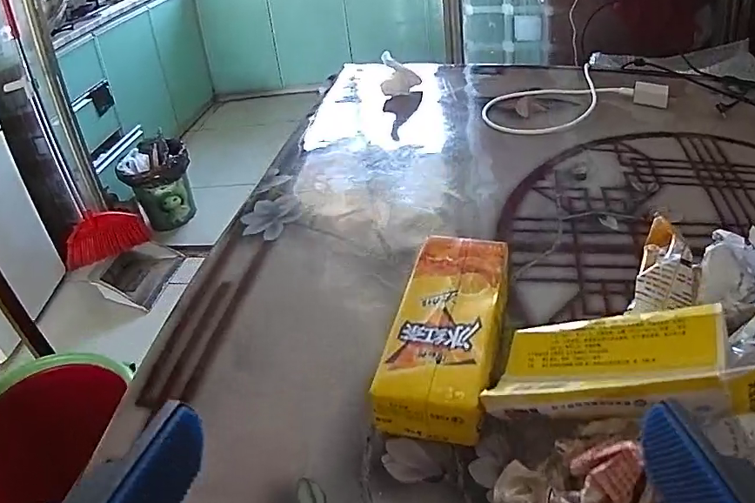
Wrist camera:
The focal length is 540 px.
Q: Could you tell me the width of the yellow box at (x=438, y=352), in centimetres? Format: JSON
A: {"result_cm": 5.8}
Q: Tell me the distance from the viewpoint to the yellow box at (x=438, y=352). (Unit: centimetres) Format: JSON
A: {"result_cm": 27.8}
